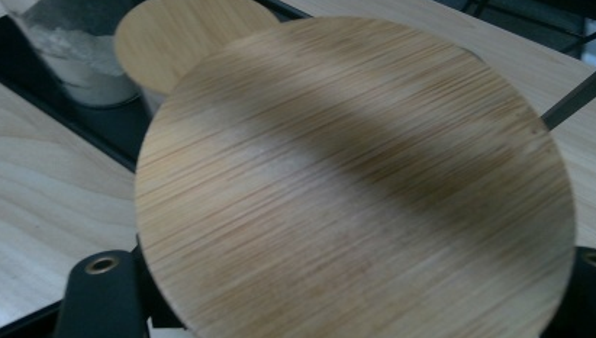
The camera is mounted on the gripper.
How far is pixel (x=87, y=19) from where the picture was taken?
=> ~0.163 metres.
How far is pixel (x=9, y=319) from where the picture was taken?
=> ~0.155 metres.
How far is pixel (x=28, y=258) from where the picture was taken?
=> ~0.170 metres.
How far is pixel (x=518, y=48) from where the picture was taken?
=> ~0.320 metres.
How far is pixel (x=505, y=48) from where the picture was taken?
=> ~0.318 metres.
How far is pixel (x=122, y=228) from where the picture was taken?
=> ~0.184 metres.
